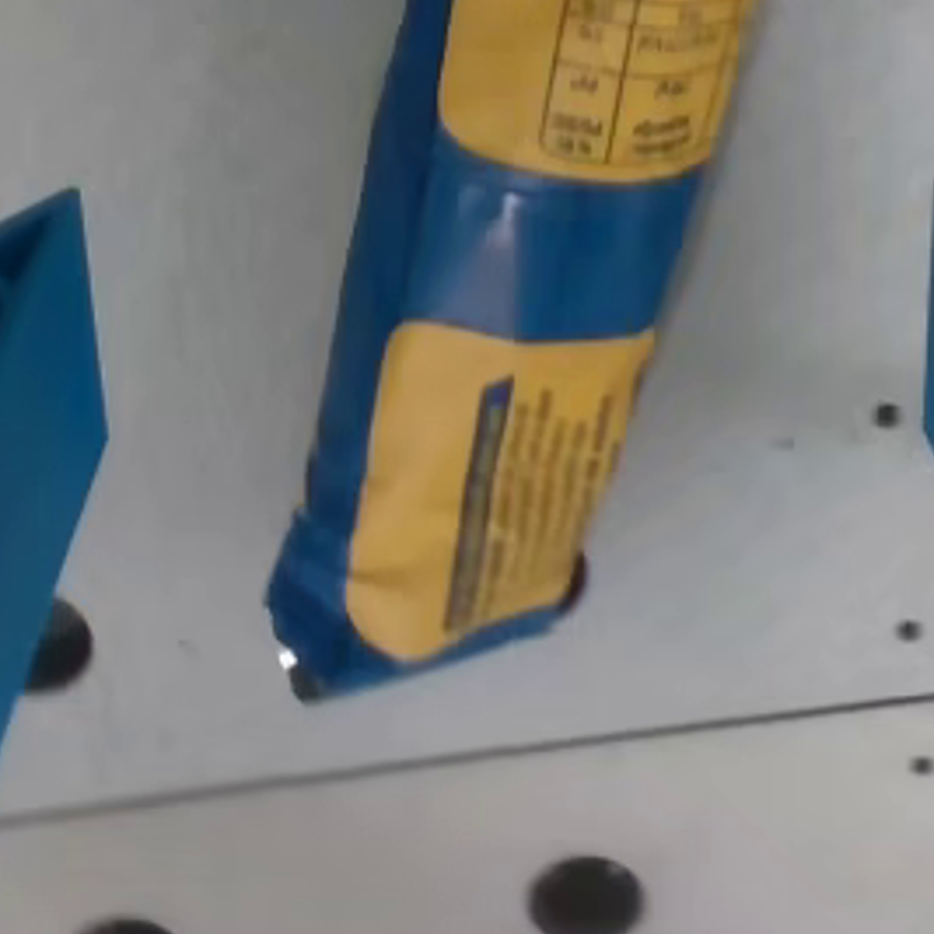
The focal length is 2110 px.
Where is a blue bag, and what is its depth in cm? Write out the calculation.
Pixel: (578, 71)
Edge pixels: (394, 54), (717, 134)
Size in pixels = √((717 − 394)² + (134 − 54)²) = 333 px
Actual size ≈ 3.8 cm
Depth = focal length × actual size ÷ size in pixels = 2110 × 3.8 ÷ 333 = 24.1 cm
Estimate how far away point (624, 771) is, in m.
0.311
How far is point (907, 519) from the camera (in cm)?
29.2
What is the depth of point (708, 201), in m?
0.270
